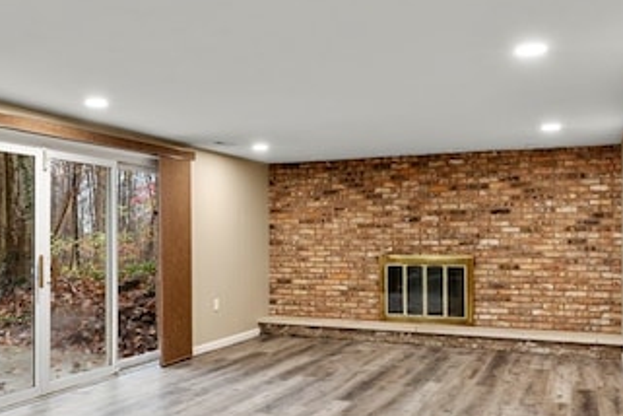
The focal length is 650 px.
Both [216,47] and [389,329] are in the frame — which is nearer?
[216,47]

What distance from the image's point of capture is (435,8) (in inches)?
110

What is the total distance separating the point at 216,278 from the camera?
23.3 feet

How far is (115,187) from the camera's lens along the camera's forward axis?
5.67 meters

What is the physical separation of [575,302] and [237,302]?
370cm

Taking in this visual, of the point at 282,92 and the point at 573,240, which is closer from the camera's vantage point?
the point at 282,92

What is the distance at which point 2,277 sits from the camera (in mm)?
4476

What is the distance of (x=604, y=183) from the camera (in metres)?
7.15

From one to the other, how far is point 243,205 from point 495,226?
2.90m

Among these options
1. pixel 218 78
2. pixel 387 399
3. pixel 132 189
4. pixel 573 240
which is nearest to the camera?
pixel 218 78

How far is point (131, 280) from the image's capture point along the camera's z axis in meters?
5.91

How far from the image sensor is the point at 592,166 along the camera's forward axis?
7.20 metres

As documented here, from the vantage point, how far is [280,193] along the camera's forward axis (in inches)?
332

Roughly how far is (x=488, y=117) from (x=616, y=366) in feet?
8.84

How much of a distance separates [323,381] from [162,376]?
56.1 inches

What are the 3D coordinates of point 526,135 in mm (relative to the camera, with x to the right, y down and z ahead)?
(1996, -673, 6347)

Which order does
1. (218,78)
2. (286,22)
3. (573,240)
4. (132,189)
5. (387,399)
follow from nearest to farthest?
1. (286,22)
2. (218,78)
3. (387,399)
4. (132,189)
5. (573,240)

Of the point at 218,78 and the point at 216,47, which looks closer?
the point at 216,47

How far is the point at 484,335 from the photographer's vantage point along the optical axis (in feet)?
23.1

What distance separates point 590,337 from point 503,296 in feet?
3.25

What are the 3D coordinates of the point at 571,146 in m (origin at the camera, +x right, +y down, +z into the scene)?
(2.72, -0.64, 7.20)

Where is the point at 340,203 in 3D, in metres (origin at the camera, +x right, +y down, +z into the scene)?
(0.34, -0.05, 8.14)

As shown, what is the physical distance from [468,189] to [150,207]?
3.67 metres
